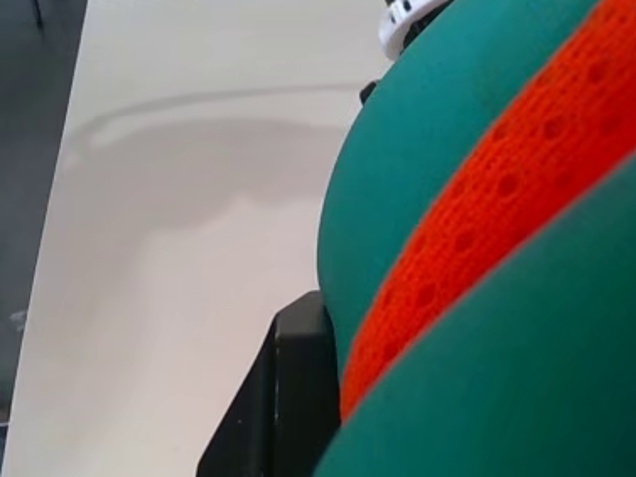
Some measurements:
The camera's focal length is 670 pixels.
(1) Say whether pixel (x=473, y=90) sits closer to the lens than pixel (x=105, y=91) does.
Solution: yes
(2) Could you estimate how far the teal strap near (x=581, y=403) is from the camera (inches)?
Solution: Depth: 1.9 inches.
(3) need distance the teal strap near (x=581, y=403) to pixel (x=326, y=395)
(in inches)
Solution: Around 1.1 inches.
